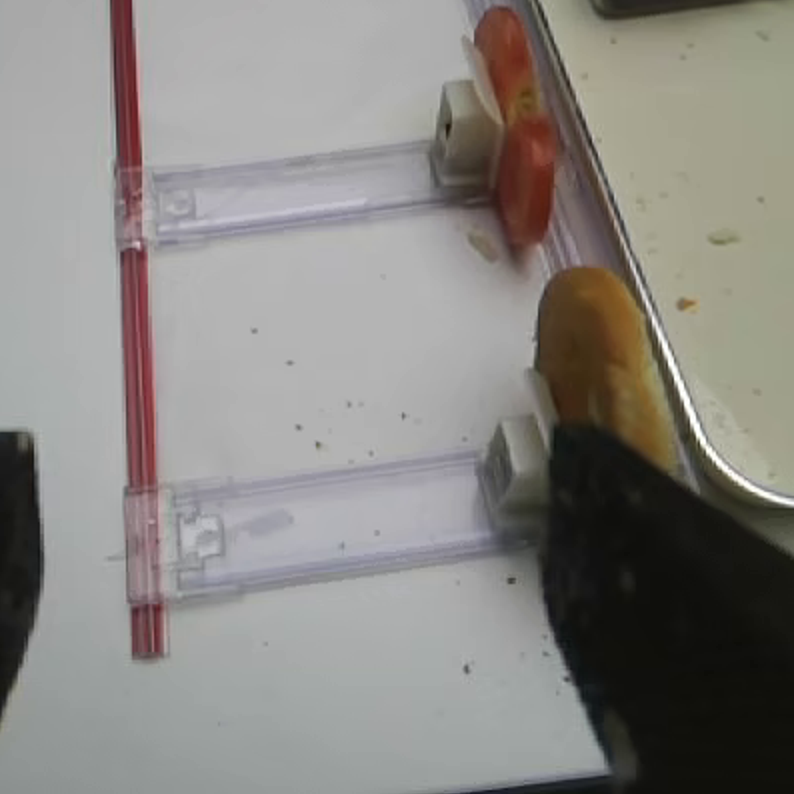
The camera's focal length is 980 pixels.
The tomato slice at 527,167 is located 245 mm from the end effector's fingertips.
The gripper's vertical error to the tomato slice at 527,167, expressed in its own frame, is 22 mm down.
